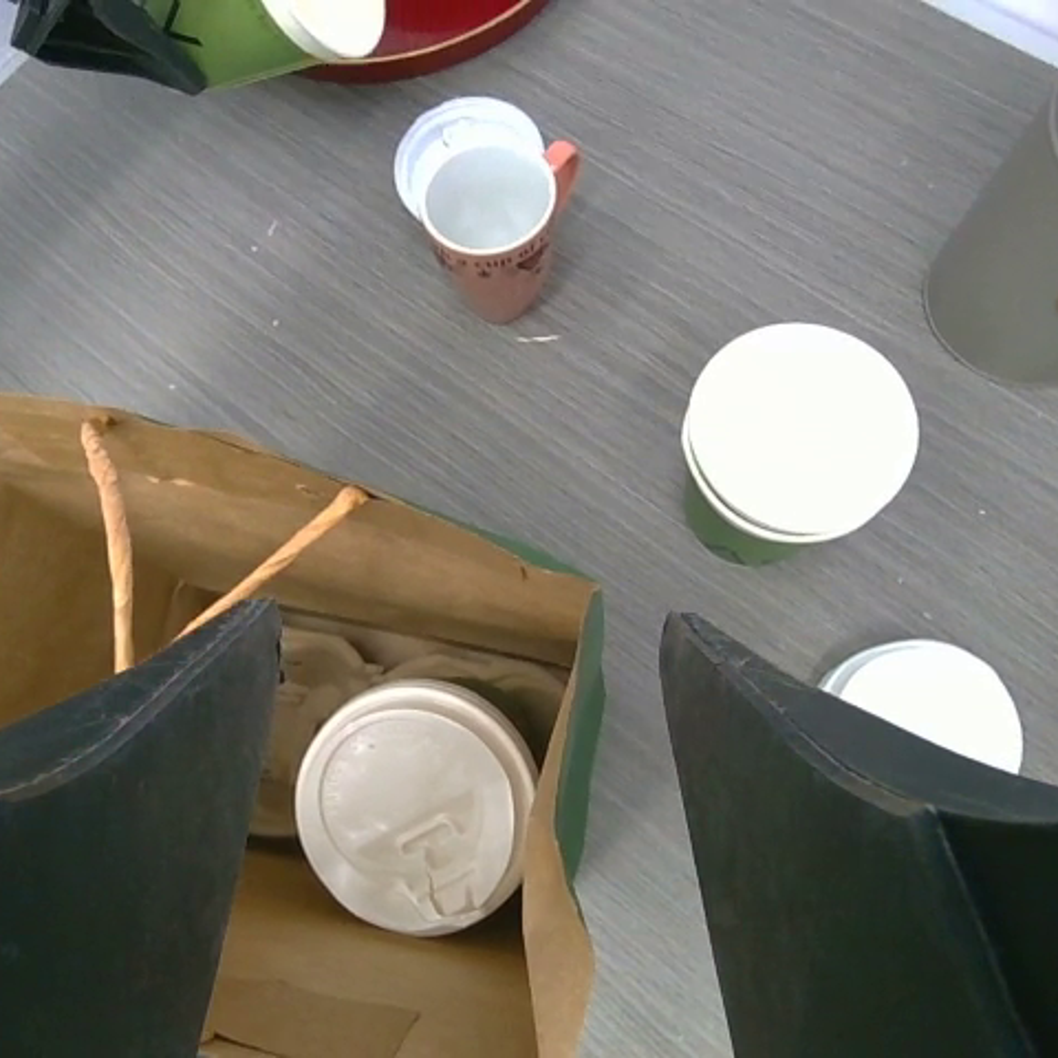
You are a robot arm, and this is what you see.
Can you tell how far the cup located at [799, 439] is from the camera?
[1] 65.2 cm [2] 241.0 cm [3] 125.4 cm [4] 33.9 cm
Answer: [4] 33.9 cm
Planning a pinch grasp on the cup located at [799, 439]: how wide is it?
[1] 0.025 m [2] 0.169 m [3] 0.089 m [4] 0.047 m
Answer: [3] 0.089 m
